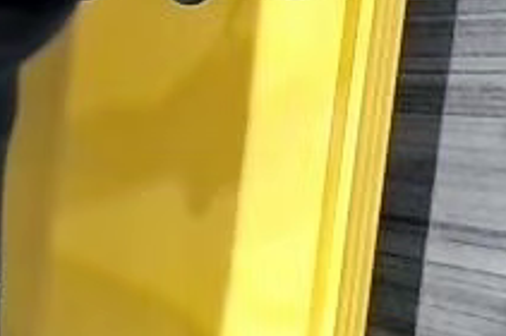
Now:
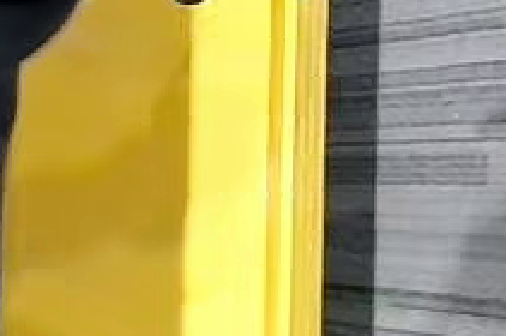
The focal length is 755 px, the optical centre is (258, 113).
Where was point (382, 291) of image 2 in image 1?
[437, 225]
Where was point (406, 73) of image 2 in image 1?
out of view
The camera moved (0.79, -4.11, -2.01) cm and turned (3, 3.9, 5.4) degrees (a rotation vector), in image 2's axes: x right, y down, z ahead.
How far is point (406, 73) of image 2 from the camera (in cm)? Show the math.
Same point in image 1: out of view, so can't triangulate
Estimated depth ≈ 64.3 cm
